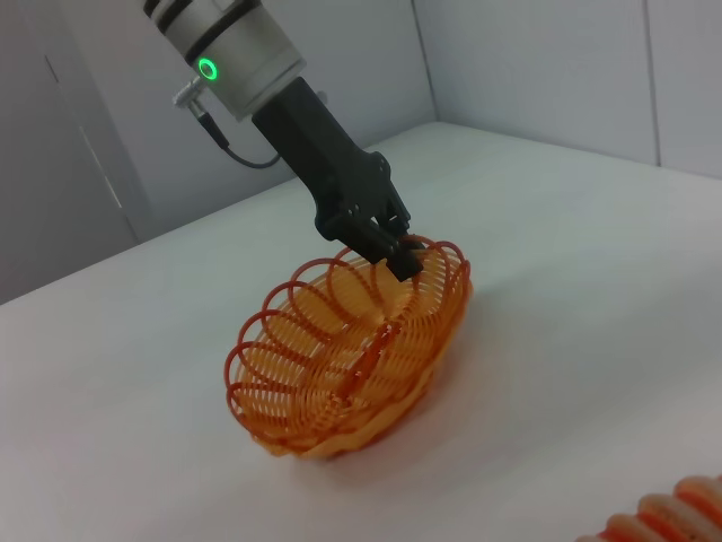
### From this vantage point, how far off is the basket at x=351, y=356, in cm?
From where the picture was taken, the basket at x=351, y=356 is about 43.8 cm away.

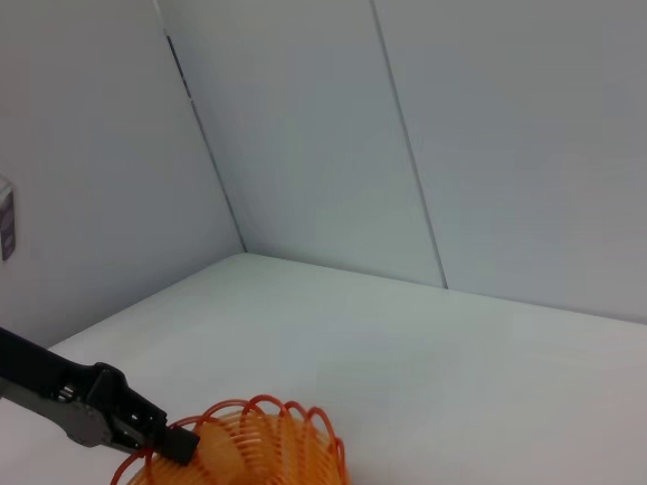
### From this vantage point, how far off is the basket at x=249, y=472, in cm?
From where the picture was taken, the basket at x=249, y=472 is about 41.0 cm away.

